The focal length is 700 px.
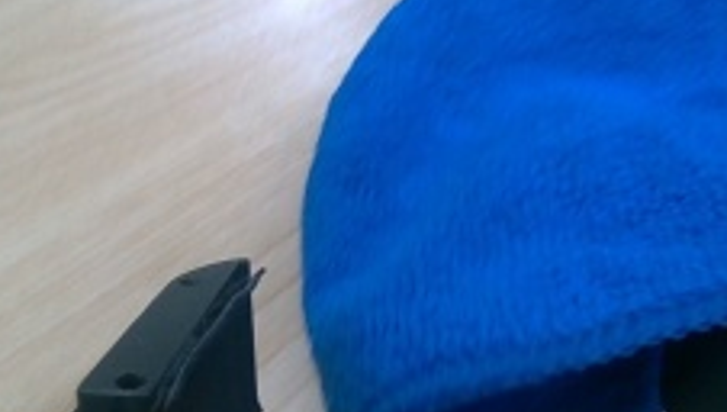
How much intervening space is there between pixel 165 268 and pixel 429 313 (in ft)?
0.27

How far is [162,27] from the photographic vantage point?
0.21 meters

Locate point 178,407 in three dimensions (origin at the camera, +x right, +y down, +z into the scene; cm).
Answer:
(-1.9, 2.1, 7.1)

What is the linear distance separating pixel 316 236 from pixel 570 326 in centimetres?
6.6

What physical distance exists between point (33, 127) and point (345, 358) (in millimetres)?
135

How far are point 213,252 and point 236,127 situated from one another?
0.128 feet

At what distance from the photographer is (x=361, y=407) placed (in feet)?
0.29

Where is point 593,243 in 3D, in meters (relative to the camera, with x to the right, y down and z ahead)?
(0.031, 0.005, 0.093)

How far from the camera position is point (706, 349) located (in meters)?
0.09

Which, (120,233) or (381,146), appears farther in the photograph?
(120,233)

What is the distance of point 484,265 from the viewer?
0.10 m

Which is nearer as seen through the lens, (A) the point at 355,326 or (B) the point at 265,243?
(A) the point at 355,326

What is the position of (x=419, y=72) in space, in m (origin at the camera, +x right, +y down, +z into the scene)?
(0.011, -0.026, 0.139)

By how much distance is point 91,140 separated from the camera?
0.18m

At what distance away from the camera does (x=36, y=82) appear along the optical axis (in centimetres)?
20.1

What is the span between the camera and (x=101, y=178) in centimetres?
17.5

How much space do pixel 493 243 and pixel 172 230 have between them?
0.282ft

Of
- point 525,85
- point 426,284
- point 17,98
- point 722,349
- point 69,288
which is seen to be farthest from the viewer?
point 17,98

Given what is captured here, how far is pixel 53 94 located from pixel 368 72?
0.338ft

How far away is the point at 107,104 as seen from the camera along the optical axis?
0.19m

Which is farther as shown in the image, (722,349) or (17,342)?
(17,342)

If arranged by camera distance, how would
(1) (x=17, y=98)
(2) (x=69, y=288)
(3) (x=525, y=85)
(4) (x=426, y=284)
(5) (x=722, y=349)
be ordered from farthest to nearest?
1. (1) (x=17, y=98)
2. (2) (x=69, y=288)
3. (3) (x=525, y=85)
4. (4) (x=426, y=284)
5. (5) (x=722, y=349)

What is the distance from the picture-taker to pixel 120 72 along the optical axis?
0.657ft
